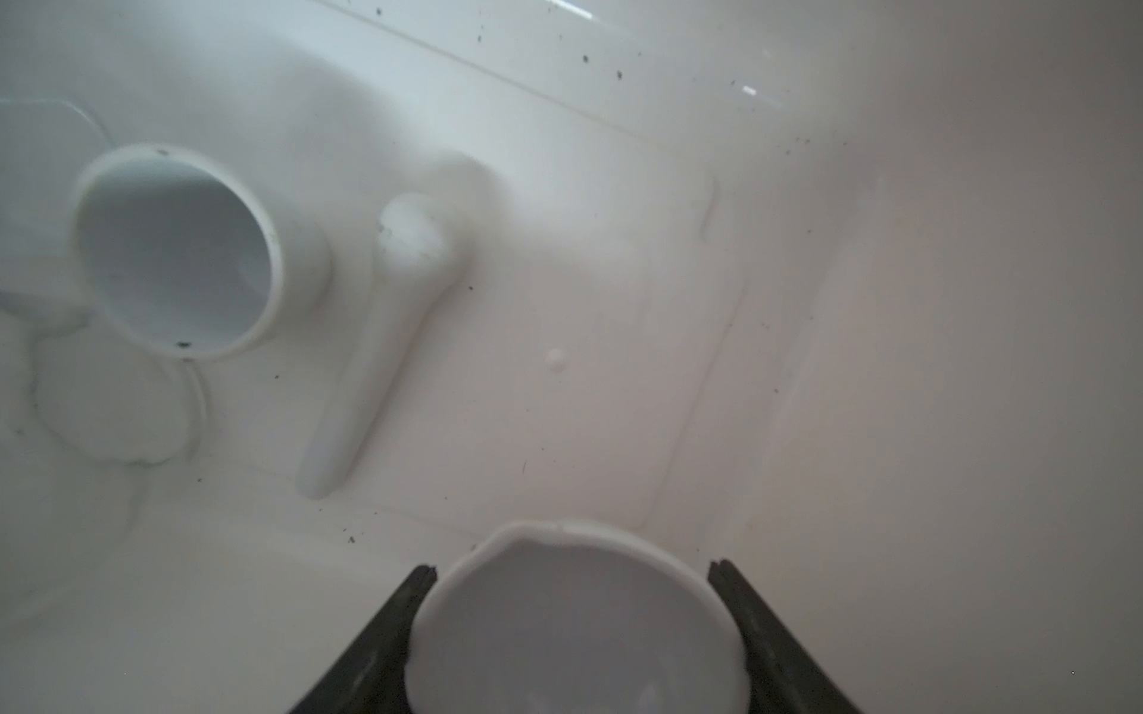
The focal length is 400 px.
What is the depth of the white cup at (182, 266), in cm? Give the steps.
Real size ≈ 4.3 cm
Opposite edges: (139, 345), (233, 174)
Size in pixels = √((233 − 139)² + (345 − 174)²) = 195 px
Distance from the camera = focal length × real size / size in pixels = 400 × 4.3 / 195 = 8.8 cm
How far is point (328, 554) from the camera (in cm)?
14.5
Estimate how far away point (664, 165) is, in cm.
11.7
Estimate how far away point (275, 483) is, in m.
0.137
